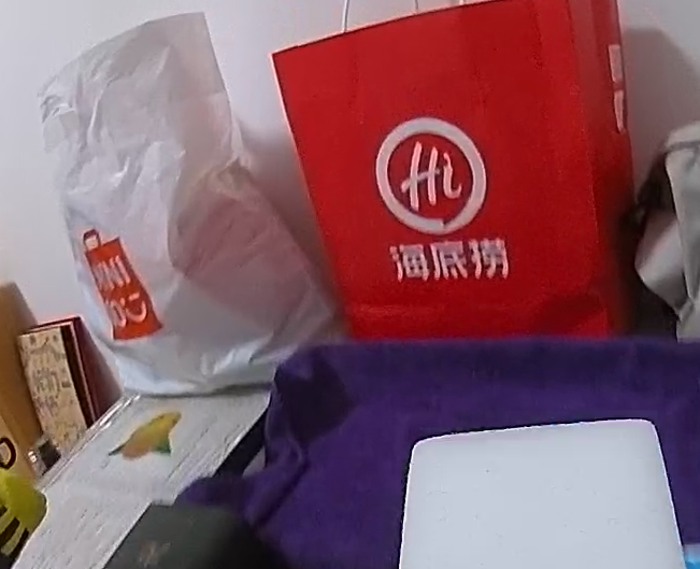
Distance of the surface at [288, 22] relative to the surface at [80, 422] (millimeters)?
about 663 millimeters

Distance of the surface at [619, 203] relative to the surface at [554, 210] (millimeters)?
about 69 millimeters

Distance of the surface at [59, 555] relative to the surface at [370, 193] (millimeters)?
about 364 millimeters

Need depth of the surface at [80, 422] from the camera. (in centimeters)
about 96.4 centimeters

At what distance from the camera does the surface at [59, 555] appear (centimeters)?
about 45.9 centimeters

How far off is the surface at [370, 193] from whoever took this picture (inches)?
about 19.8 inches

